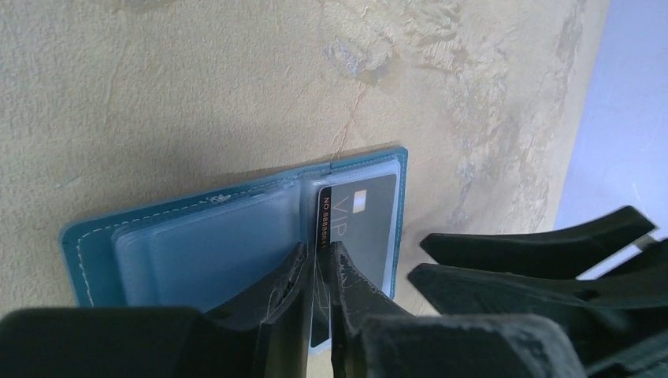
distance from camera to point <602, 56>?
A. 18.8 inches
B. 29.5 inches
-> A
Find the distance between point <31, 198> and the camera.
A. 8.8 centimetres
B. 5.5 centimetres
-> A
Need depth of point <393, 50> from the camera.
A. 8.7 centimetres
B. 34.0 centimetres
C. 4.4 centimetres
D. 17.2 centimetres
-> D
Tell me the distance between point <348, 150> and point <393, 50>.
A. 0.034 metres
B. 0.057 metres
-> B
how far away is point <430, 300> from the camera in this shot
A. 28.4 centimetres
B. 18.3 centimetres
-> B
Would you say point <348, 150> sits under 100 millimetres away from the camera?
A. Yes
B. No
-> B
